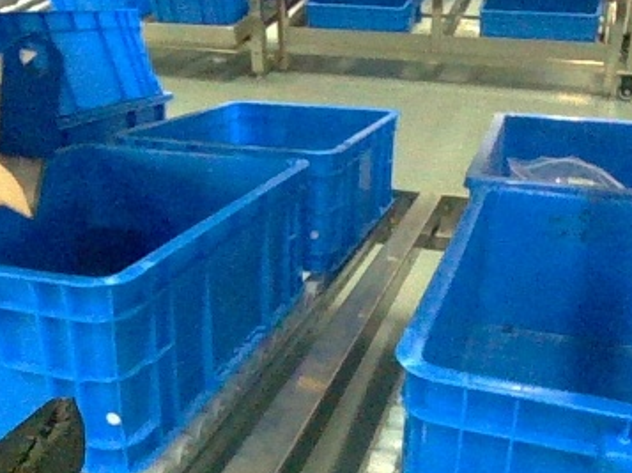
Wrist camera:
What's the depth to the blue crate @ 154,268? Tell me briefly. The camera is 516 mm from the blue crate @ 154,268.
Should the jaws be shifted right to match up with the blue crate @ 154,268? no
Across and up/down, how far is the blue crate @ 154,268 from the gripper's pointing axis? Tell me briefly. Move 123 mm left and 189 mm down.
